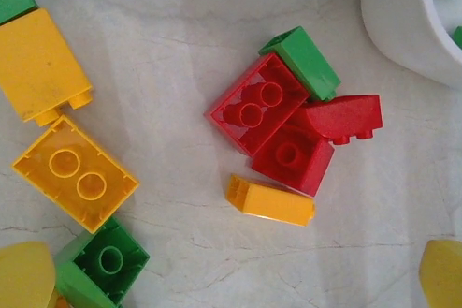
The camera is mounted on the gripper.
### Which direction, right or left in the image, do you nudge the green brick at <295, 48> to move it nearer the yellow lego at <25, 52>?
left

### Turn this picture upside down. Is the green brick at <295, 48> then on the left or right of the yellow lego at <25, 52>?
left

